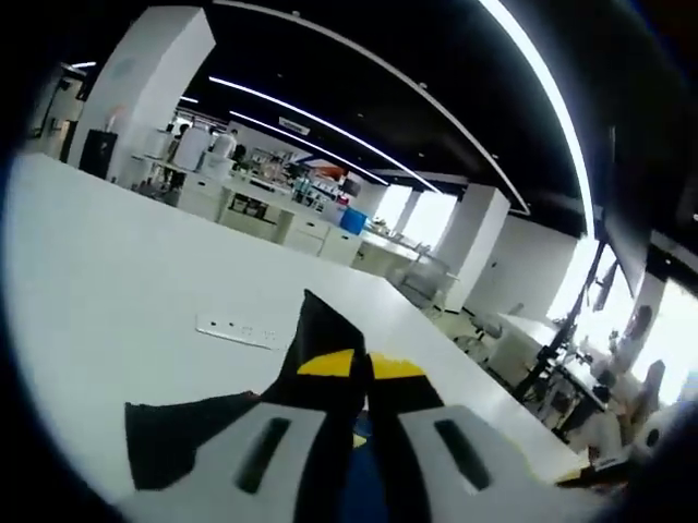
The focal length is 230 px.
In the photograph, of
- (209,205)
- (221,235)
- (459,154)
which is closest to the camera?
(221,235)

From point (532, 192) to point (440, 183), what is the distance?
8.030ft

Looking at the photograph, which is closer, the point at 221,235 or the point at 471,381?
the point at 471,381

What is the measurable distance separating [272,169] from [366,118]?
278.2cm

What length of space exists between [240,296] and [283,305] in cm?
10.1

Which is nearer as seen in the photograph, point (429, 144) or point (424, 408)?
point (424, 408)

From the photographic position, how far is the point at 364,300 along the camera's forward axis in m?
0.764

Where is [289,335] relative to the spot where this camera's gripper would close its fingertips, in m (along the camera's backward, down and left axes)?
(-0.279, 0.099, 0.129)

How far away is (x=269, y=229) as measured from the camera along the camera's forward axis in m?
4.231

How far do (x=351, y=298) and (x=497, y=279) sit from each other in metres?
4.916

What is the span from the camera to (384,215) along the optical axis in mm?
5522

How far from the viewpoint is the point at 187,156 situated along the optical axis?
1569 mm

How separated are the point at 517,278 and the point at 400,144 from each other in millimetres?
3863

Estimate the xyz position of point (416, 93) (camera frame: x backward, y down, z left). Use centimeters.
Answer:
(-249.6, -222.1, -77.3)

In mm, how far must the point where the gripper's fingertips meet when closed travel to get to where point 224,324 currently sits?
317

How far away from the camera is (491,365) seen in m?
2.381

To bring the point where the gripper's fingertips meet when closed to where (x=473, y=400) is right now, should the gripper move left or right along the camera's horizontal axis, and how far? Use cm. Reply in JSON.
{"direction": "right", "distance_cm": 26.9}

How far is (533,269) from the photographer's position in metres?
3.858

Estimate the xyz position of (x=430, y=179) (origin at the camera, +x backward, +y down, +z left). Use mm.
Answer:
(-5275, -1894, -1747)

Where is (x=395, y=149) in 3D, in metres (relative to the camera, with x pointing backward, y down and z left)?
(-4.921, -2.474, -0.838)

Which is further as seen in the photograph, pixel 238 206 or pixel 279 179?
pixel 279 179

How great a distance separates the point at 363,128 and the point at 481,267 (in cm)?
386.6

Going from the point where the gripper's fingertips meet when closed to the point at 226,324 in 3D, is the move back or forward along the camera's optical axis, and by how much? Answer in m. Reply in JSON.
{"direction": "forward", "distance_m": 0.211}

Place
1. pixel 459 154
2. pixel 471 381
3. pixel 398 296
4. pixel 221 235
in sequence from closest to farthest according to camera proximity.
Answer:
pixel 471 381, pixel 221 235, pixel 398 296, pixel 459 154

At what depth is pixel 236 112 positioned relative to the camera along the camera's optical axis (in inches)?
183.21

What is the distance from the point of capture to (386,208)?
5503mm

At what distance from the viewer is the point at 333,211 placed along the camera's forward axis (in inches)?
115.01
